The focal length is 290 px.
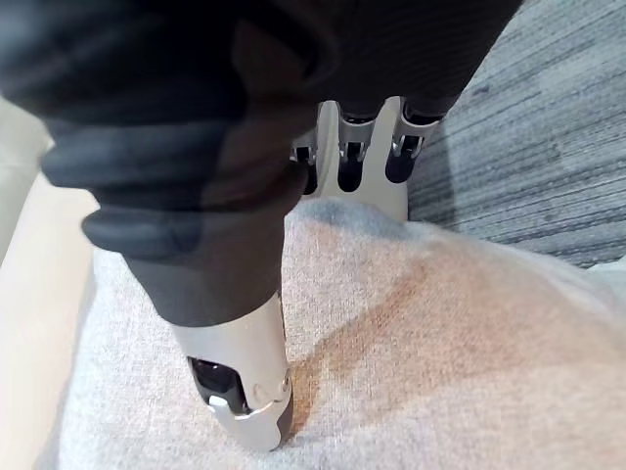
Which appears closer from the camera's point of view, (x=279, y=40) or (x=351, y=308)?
(x=279, y=40)

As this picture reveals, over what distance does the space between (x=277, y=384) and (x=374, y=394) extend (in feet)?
0.125

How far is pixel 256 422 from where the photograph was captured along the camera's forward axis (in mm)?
77

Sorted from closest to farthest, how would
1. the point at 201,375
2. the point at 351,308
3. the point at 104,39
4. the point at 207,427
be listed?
the point at 104,39 → the point at 201,375 → the point at 207,427 → the point at 351,308

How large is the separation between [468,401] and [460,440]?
0.011m

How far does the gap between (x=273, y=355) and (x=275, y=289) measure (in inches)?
0.71

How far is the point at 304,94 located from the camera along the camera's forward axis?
2.04 inches

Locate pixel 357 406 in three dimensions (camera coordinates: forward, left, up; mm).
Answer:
(94, -17, -51)

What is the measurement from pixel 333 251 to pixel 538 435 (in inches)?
3.57

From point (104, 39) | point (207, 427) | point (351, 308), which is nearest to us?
point (104, 39)

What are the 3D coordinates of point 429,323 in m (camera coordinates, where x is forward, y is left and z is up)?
(0.108, -0.046, -0.029)

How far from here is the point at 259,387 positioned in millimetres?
70

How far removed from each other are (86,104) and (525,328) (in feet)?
0.429

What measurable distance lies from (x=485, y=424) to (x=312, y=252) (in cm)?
8.5

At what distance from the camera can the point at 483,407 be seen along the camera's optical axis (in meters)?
0.086

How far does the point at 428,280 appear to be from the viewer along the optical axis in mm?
121

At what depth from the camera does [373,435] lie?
88 mm

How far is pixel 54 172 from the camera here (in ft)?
0.150

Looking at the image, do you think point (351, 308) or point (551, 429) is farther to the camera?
point (351, 308)

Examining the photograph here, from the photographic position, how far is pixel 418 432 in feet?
0.283

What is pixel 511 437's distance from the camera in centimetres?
8.1

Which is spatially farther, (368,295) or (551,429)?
(368,295)

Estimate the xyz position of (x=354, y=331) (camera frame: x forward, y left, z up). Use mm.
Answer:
(112, -19, -33)
